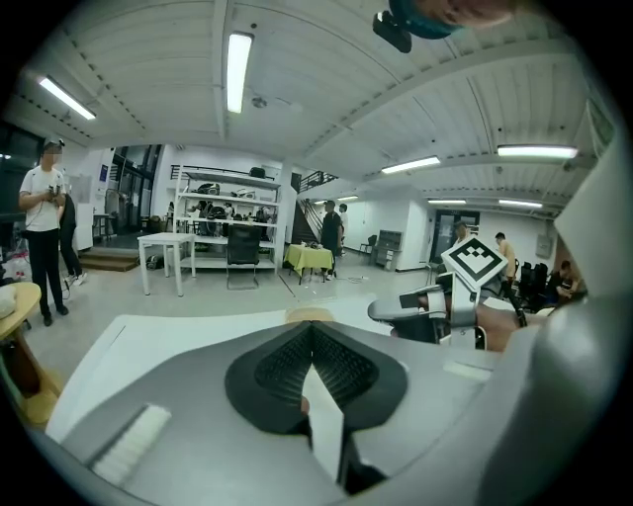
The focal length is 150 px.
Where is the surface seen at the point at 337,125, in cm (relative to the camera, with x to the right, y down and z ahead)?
(38.6, -188.8, 184.9)

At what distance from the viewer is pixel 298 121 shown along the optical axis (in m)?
2.136

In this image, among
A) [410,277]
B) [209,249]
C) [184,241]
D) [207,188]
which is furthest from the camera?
[410,277]

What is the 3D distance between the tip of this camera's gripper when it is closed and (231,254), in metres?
2.233

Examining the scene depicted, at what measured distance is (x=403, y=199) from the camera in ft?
13.877

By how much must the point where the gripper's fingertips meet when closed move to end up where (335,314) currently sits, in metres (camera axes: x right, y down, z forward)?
(0.062, 0.143, 0.312)

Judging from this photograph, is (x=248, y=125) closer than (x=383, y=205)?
Yes

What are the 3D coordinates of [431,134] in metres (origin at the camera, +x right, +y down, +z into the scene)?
(2.007, -1.933, 1.720)

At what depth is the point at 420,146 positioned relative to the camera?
7.026 ft

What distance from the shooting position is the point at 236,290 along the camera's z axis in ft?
6.799

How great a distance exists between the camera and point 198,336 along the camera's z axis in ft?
0.837

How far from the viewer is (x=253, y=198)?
2.693 meters

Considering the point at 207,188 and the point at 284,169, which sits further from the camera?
the point at 284,169

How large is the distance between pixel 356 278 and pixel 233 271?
2728 millimetres

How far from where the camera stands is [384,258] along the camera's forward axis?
481.5cm

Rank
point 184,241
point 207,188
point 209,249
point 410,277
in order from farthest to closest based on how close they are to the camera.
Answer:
point 410,277, point 209,249, point 207,188, point 184,241

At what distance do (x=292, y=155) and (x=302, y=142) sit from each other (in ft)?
1.476

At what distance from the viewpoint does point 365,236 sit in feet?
18.268

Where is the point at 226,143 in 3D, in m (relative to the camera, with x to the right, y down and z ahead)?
(-1.883, -2.346, 2.619)

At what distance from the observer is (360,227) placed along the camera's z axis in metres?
5.733

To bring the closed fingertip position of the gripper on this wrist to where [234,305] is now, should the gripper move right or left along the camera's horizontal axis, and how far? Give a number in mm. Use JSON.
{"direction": "left", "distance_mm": 976}

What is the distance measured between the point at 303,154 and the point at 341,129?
1460 mm

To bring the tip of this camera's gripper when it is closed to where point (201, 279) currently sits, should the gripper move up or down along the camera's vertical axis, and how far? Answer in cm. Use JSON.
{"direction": "down", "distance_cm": 44.8}

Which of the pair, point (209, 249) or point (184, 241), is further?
point (209, 249)

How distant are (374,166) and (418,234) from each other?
2.897 m

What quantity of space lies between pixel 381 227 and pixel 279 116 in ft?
14.706

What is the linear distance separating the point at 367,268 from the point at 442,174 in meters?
3.413
